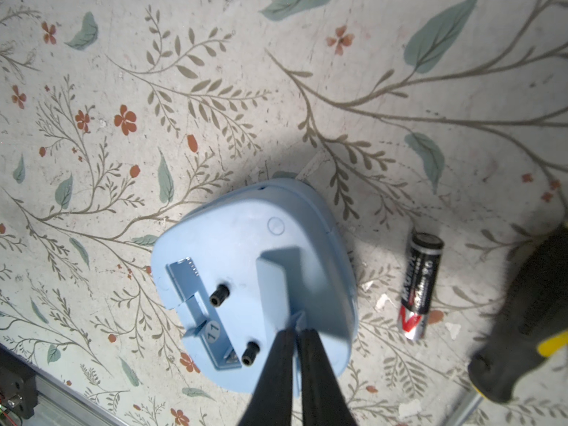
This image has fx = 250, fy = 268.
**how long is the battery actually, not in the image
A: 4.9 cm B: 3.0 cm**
A

